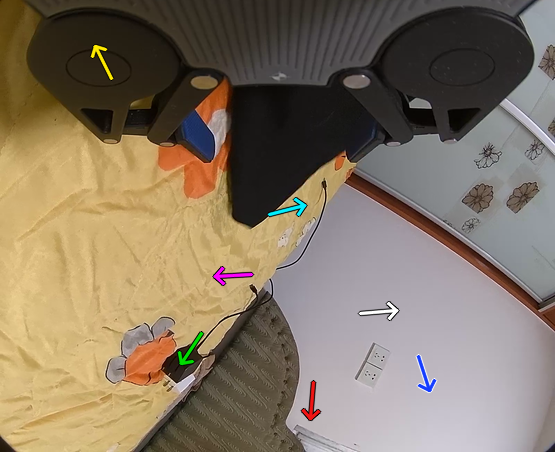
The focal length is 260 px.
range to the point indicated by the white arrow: 105 cm
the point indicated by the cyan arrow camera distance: 56 cm
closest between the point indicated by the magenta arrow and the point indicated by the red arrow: the point indicated by the magenta arrow
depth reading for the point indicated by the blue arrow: 84 cm
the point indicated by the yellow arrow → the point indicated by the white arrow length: 124 cm
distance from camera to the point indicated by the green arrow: 33 cm
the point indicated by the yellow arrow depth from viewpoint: 4 cm
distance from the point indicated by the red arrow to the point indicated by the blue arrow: 56 cm
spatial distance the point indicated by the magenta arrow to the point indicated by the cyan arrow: 30 cm
